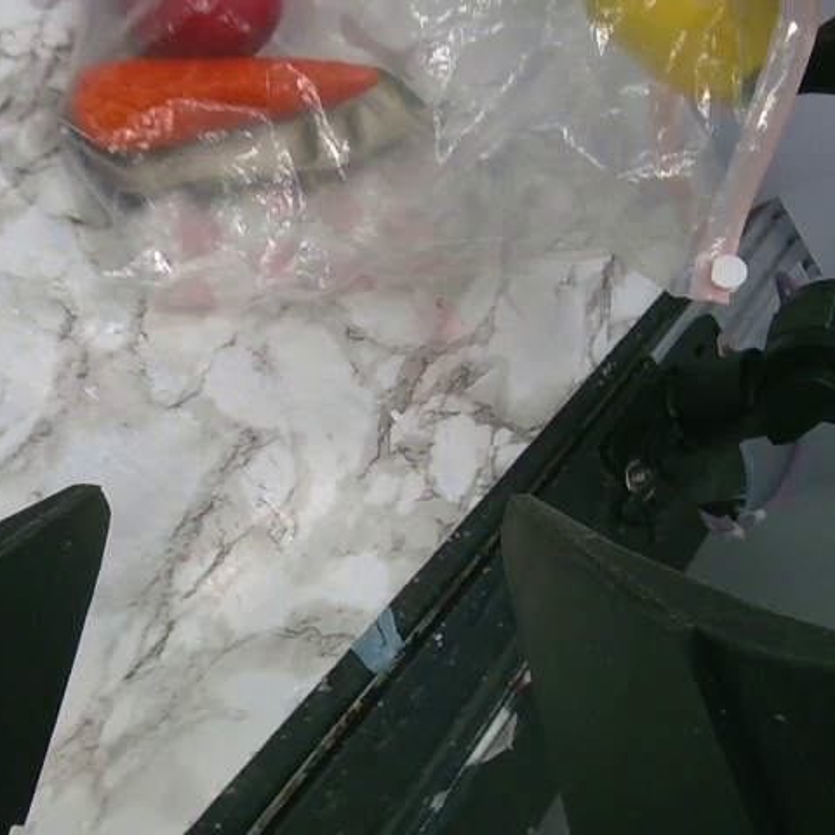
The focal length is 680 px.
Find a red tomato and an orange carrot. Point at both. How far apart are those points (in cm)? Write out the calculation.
Red tomato: pixel (173, 26), depth ≈ 31.4 cm
Orange carrot: pixel (134, 105), depth ≈ 29.6 cm
Difference in the image plane ≈ 4.7 cm
Depth difference = 31.4 − 29.6 = 1.8 cm
Straight-line distance = √(difference in the image plane² + depth difference²) = √(4.7² + 1.8²) = 5.0 cm
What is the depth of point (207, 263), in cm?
34.0
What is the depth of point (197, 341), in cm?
33.1
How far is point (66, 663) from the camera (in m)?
0.127
